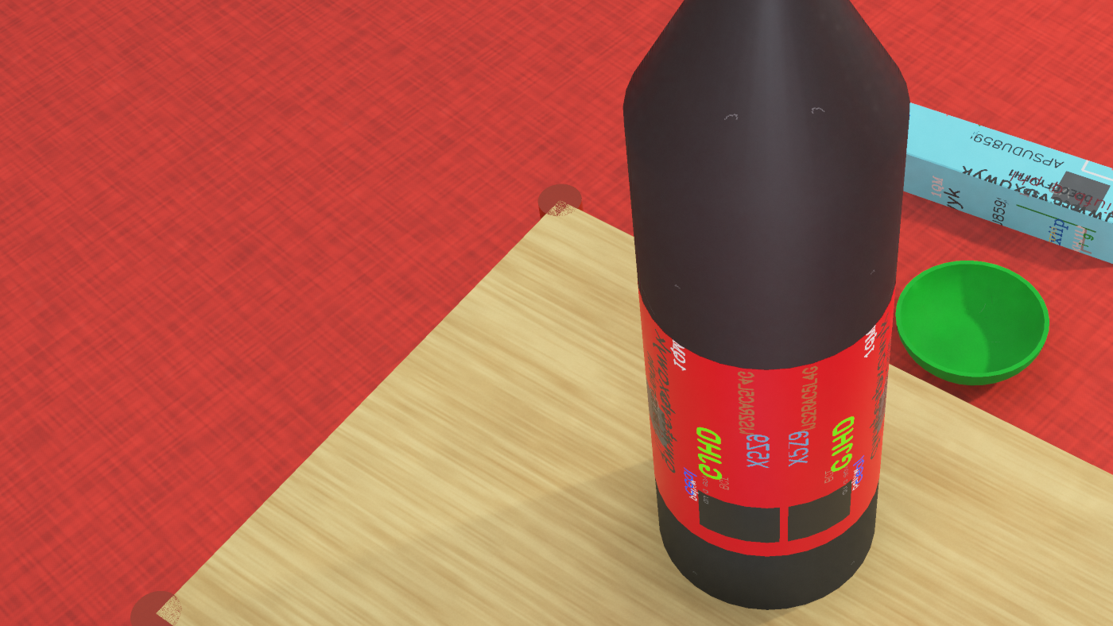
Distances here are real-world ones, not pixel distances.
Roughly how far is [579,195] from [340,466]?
183 mm

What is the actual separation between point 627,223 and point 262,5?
1.274 ft

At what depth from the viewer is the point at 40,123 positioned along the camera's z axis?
1.370m

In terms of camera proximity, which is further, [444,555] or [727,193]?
[444,555]

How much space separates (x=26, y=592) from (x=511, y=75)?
52.6cm

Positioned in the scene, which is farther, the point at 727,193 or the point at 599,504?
the point at 599,504

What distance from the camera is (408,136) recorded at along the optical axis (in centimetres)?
132.4

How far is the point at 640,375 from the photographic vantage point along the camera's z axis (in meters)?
0.780

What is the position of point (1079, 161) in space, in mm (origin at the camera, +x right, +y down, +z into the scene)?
(350, -101, 1194)

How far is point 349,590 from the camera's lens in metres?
0.724

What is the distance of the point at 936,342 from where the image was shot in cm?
115.2

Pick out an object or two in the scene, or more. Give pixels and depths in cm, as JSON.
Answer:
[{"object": "bowl", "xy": [971, 322], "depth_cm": 116.0}]

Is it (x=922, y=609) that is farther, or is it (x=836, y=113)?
(x=922, y=609)

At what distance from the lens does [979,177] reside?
3.916ft

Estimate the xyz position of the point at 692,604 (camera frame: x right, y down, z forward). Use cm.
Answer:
(5.4, 11.6, 70.5)

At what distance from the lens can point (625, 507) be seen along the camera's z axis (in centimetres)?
73.7

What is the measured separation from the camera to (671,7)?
4.553 ft
